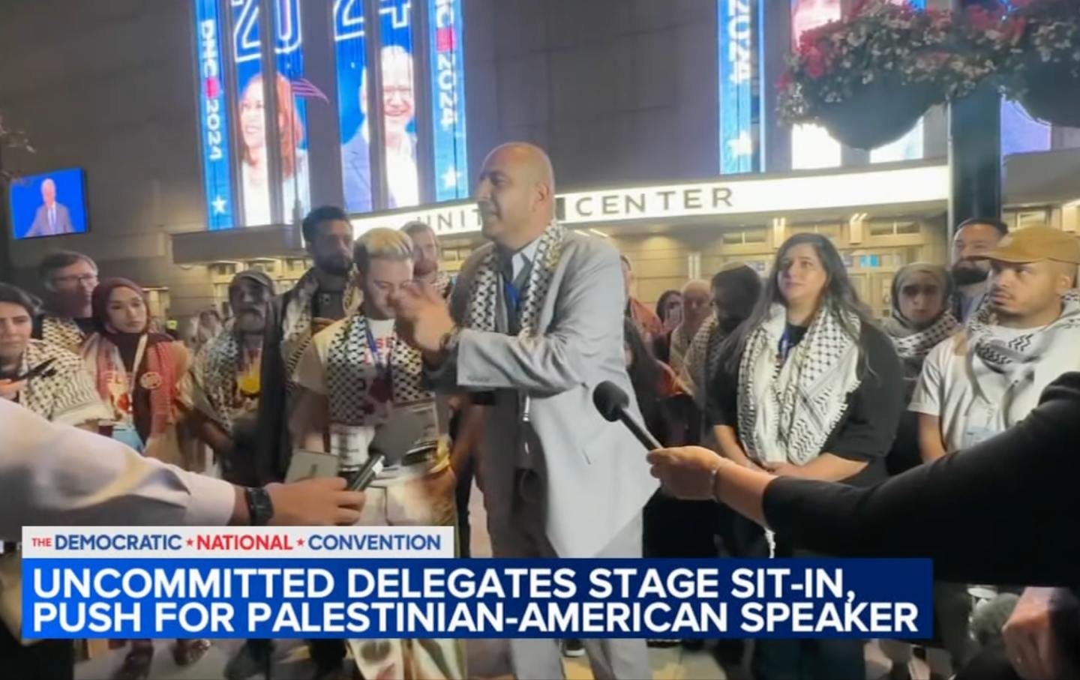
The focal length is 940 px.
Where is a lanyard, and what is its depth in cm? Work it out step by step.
Position in the image: (135, 370)
Endpoints: (132, 412), (142, 334)
Size in the image = √((142 - 132)² + (412 - 334)²) = 79 px
True size ≈ 30.8 cm
Distance = focal length · true size / size in the image = 940 · 30.8 / 79 = 366.5 cm
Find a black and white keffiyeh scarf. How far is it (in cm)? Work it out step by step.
Position in the image: (795, 387)
Endpoints: (760, 462), (831, 310)
Size in the image = √((831 - 760)² + (462 - 310)²) = 168 px
True size ≈ 61.1 cm
Distance = focal length · true size / size in the image = 940 · 61.1 / 168 = 341.9 cm
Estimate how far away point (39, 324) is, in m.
3.586
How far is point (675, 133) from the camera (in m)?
3.274
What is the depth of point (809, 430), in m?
3.428
